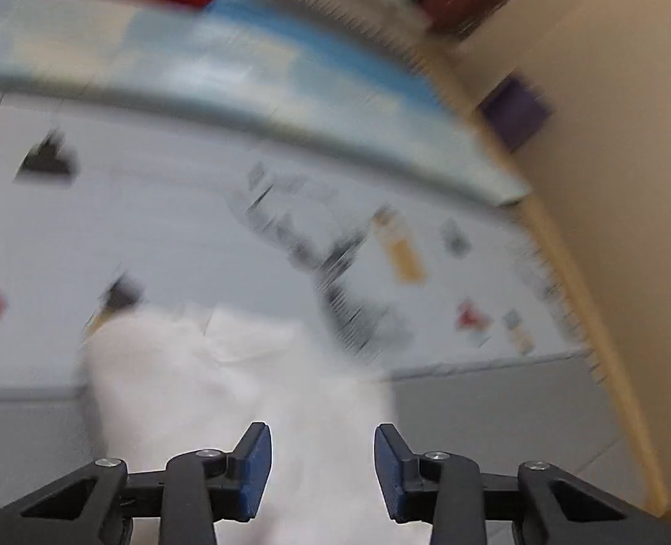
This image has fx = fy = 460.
### How far back from the lens is the spot at x=347, y=70, in centimetres? Just the number.
90.9

### depth from camera for the spot at x=31, y=176
Answer in centimetres. Just the number.
33.8

### Find the distance between the spot at x=482, y=145 and the camera. Answer in centimetres. Just the number.
118.0

### please estimate depth for the spot at x=55, y=63
Answer in centimetres. Just the number.
41.8

### Camera distance of the spot at x=537, y=358, in centimetres? Just the number.
70.2

### From the camera, how far is the spot at x=108, y=473, in centimetres? Just the number.
8.1

